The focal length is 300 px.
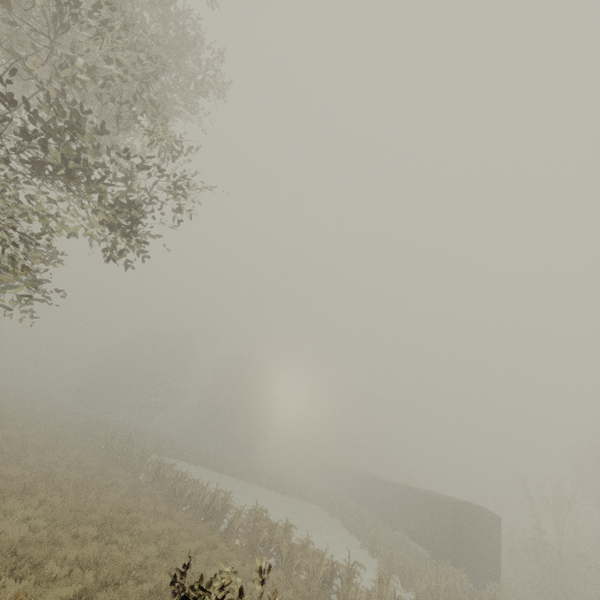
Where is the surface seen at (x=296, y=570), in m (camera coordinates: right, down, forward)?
(-0.15, 12.63, 14.01)

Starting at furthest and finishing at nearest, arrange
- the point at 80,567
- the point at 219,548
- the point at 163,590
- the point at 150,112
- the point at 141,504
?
1. the point at 141,504
2. the point at 219,548
3. the point at 80,567
4. the point at 163,590
5. the point at 150,112

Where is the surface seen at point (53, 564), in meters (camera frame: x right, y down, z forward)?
(-6.30, 6.78, 7.68)

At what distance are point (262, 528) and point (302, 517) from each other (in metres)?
21.2

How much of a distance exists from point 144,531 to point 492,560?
71.5ft

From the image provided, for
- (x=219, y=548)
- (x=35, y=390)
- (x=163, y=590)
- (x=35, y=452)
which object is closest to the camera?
(x=163, y=590)

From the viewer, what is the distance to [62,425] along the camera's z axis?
94.0 ft

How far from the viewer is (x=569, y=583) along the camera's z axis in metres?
20.7

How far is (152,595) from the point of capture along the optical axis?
855 centimetres

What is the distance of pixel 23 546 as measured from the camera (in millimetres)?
8164

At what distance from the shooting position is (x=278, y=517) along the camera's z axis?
89.2ft

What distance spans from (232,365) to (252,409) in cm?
853

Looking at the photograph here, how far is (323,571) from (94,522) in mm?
9255

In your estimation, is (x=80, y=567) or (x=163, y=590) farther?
(x=80, y=567)

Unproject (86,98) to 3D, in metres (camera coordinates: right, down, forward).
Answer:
(-6.51, -6.14, 9.16)

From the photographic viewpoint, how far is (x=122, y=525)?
1158cm

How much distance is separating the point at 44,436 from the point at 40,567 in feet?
58.1

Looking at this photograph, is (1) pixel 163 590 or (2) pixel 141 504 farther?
(2) pixel 141 504

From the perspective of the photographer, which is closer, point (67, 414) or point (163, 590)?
point (163, 590)

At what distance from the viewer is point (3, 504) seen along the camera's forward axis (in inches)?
393
